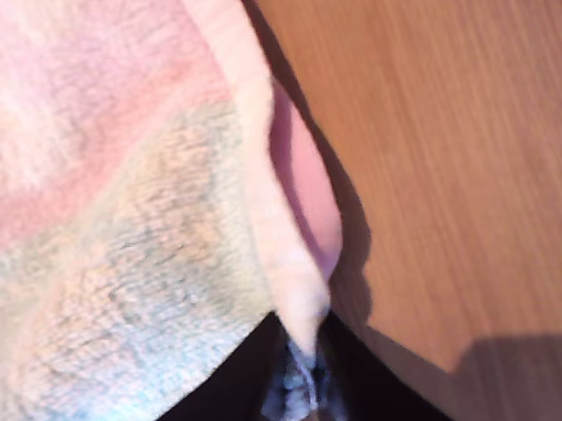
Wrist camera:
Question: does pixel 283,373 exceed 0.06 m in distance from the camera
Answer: yes

